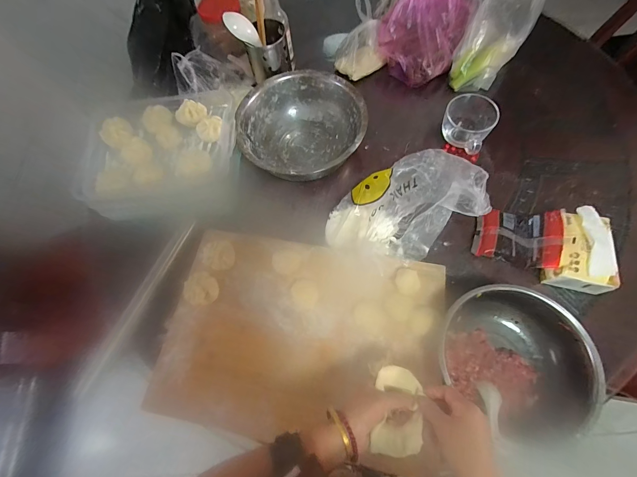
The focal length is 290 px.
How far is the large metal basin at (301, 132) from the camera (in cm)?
68.6
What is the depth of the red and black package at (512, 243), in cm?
57.6
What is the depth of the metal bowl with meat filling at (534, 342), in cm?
48.0
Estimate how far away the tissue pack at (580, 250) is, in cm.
54.3
